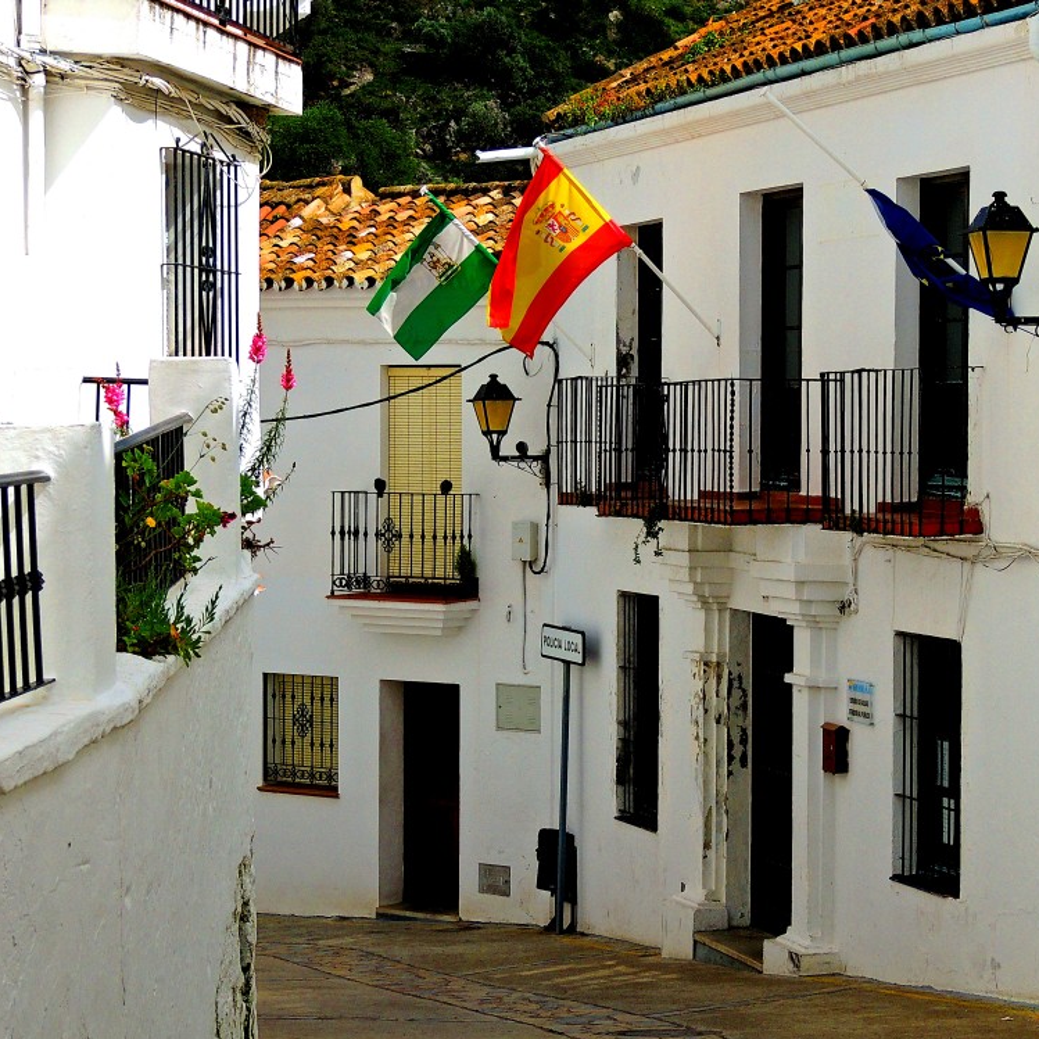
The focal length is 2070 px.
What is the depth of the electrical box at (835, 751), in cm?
1425.0
